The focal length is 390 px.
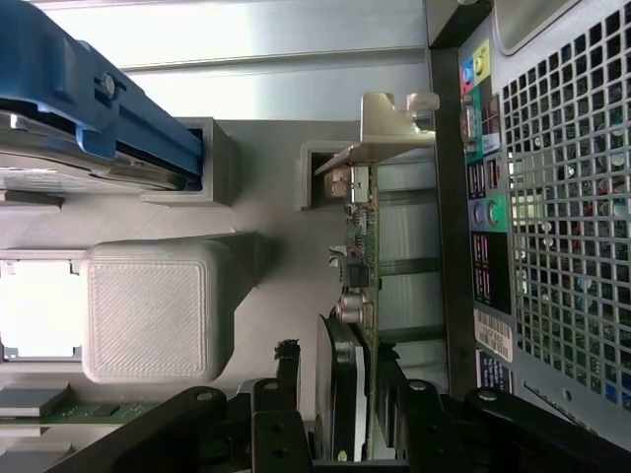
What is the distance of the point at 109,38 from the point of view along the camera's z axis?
215mm

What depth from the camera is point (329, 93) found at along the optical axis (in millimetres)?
217

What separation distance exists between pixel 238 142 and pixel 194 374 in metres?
0.16

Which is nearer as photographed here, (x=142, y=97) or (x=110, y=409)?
(x=142, y=97)

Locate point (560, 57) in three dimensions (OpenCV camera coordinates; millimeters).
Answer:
(81, -60, 126)

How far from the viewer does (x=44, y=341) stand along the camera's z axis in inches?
7.89

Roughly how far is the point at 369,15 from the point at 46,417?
10.68 inches

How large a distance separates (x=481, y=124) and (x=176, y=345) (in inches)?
6.62

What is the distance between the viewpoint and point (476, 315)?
0.20 meters

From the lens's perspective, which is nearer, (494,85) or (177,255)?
(177,255)

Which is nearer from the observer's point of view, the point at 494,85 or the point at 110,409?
the point at 494,85

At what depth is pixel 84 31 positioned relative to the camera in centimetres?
21.5

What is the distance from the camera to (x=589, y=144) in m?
0.12

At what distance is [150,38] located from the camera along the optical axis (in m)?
0.21

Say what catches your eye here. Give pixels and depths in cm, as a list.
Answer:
- graphics card (357, 237): 15.8 cm

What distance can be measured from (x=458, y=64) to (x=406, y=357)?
6.41 inches

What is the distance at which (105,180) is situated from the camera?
0.14 m

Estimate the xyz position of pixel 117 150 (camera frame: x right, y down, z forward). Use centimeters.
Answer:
(-5.5, -2.5, 10.8)
